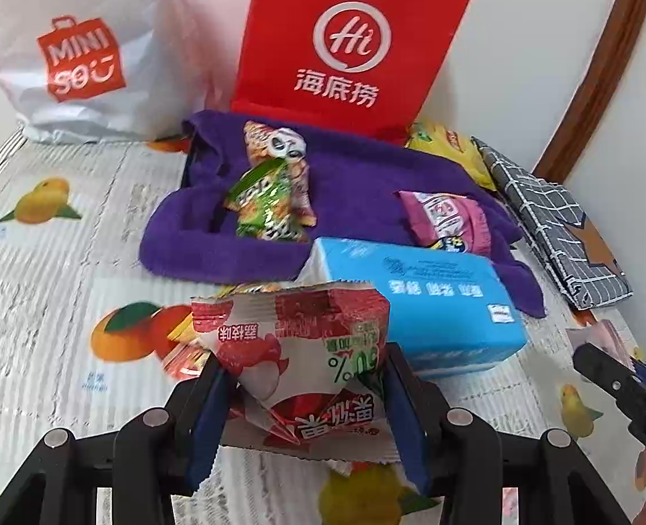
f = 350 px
spatial distance the red-and-white crinkled lychee snack packet @ (296, 356) to the red paper bag @ (347, 31) ... 35.2 cm
camera proximity the red paper bag @ (347, 31) vs the green snack packet @ (264, 202) ... the green snack packet
the white plastic bag @ (85, 37) to the surface at (266, 387) depth separation ... 12.3 cm
sensor-to-surface at (146, 332) distance ... 20.1 cm
greater camera distance (the surface at (433, 446), the red-and-white crinkled lychee snack packet @ (296, 356)) ... the red-and-white crinkled lychee snack packet @ (296, 356)
farther object (the surface at (209, 292) | the surface at (358, 97)) ... the surface at (358, 97)
